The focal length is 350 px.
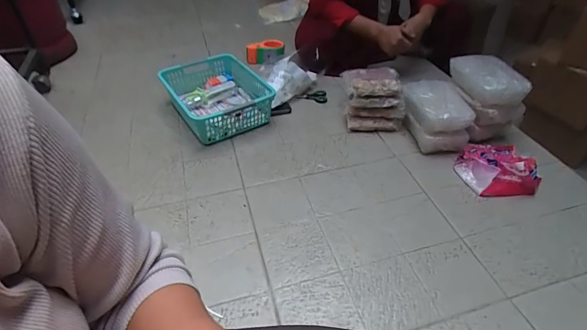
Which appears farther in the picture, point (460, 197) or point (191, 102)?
point (191, 102)

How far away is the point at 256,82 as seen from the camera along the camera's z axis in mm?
1033

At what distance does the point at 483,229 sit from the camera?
2.358 ft

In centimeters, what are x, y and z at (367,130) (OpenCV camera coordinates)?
(20.7, -9.7, 96.6)

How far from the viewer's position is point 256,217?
74.2cm

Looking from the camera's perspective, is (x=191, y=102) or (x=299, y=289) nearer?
(x=299, y=289)

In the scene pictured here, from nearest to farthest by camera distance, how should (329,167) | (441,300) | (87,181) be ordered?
(87,181), (441,300), (329,167)

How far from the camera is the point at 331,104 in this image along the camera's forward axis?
109.2 centimetres

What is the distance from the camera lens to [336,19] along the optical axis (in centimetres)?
112.0

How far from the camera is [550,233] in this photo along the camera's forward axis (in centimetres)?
71.5

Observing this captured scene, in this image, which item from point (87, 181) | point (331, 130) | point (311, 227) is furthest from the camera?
point (331, 130)

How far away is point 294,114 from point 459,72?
1.528 ft

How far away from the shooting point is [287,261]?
669 millimetres

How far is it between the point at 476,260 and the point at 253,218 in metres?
0.453

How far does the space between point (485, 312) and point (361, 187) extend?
345mm

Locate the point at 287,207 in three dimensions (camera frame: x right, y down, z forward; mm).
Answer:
(-14, 94, 767)

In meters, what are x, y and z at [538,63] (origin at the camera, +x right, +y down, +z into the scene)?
(0.789, -0.327, 1.109)

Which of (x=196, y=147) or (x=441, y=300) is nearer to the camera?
(x=441, y=300)

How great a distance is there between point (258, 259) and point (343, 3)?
0.929 meters

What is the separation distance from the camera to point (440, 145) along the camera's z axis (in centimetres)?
88.6

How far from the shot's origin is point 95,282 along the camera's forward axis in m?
0.252

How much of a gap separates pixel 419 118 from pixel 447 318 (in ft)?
1.645

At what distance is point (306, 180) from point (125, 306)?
0.591 metres
